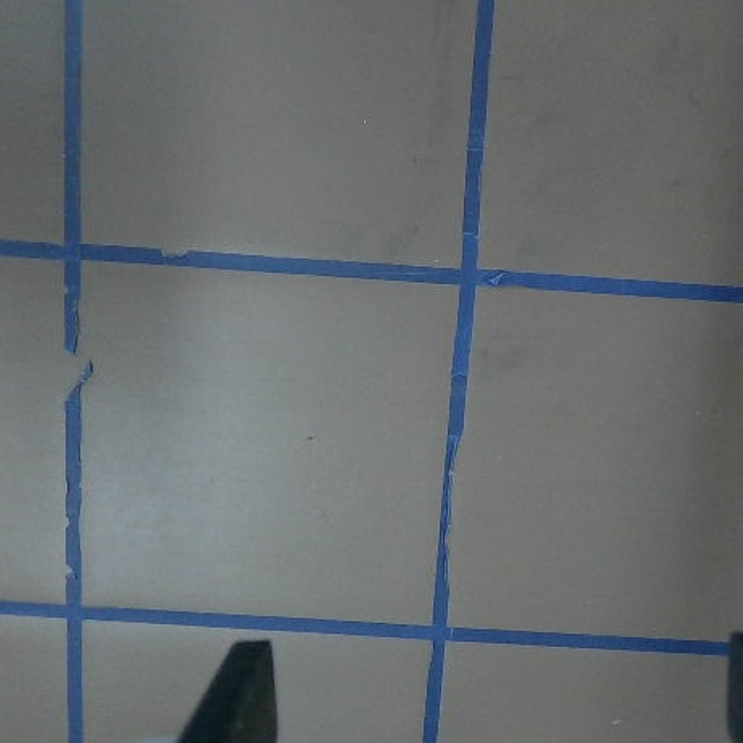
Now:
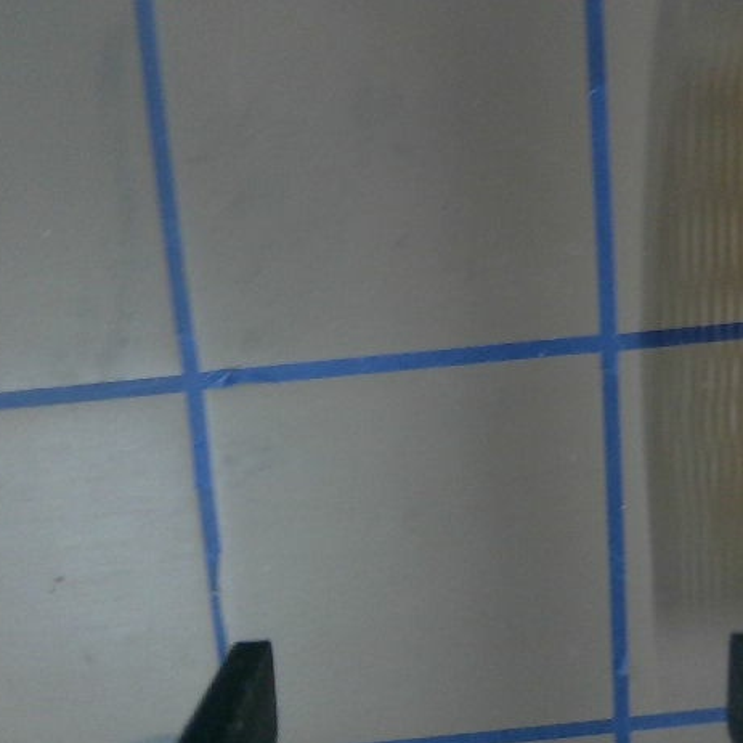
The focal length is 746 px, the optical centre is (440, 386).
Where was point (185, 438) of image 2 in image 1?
[451, 327]
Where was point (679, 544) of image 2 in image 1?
out of view
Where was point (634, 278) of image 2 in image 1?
out of view
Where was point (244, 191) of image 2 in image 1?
[550, 114]
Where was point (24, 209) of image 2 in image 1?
[354, 98]
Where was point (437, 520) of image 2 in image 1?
[658, 438]
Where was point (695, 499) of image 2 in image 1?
out of view
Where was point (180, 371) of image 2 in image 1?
[459, 265]
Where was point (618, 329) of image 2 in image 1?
out of view
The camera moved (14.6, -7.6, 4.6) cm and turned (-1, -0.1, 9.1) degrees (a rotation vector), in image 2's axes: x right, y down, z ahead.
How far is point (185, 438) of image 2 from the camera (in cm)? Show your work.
Match in image 1: (451, 327)
Lens distortion: small
With the camera's turn undone = (451, 327) rotated by (1, 0.1, -9.1) degrees = (442, 313)
Parallax in x = 442 − 185 = 257 px
Pixels from centre = 442 − 440 = 2 px
Depth = (focal length × move right − pixels from centre × move ahead) ÷ parallax = (746 × 14.6 − 2 × 4.6) ÷ 257 = (10891.6 − 9.2) ÷ 257 = 10882.4 ÷ 257 = 42.3 cm
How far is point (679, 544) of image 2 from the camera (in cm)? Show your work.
Match in image 1: out of view, so can't triangulate
Depth by eye ≈ 44.1 cm
